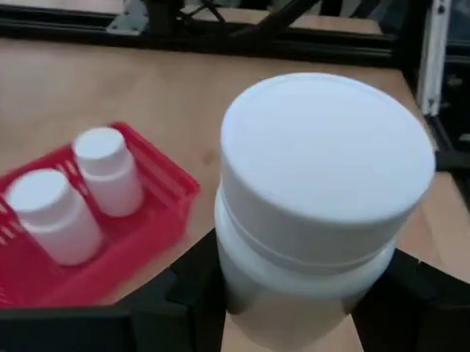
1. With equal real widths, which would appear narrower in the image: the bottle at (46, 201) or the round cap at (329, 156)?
the bottle
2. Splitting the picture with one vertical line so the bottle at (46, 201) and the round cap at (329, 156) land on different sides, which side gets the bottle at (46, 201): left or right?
left
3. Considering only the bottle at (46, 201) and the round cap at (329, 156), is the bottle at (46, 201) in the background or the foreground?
the background
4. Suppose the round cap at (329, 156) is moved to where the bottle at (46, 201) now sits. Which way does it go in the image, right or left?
left
